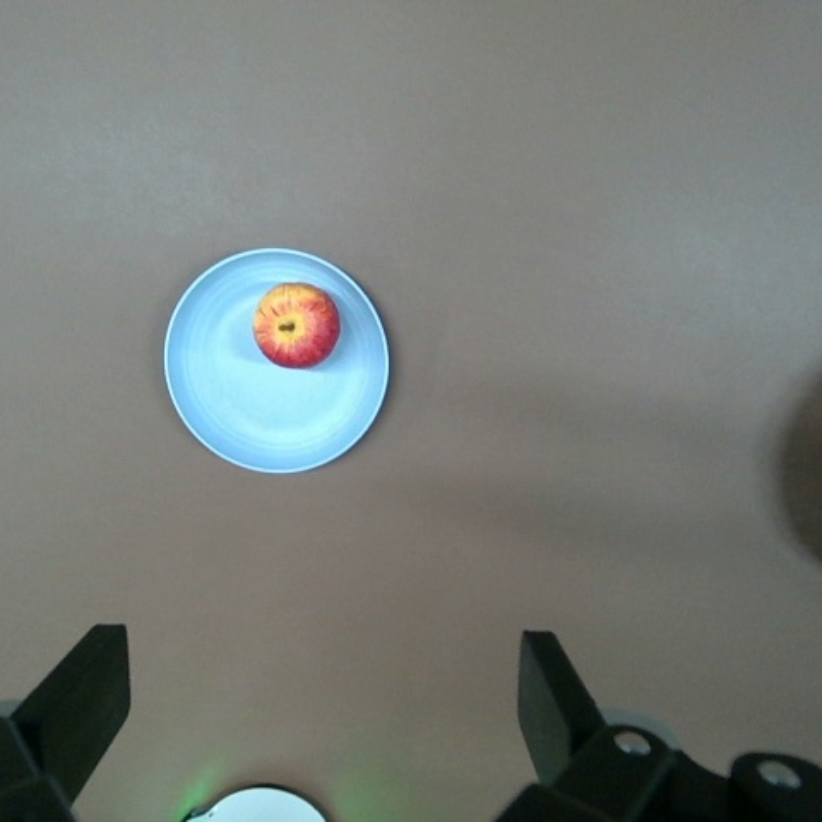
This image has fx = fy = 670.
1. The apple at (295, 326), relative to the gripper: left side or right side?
left
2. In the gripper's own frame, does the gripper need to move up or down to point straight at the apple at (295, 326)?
up
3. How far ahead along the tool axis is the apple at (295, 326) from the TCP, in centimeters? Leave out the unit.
38.9
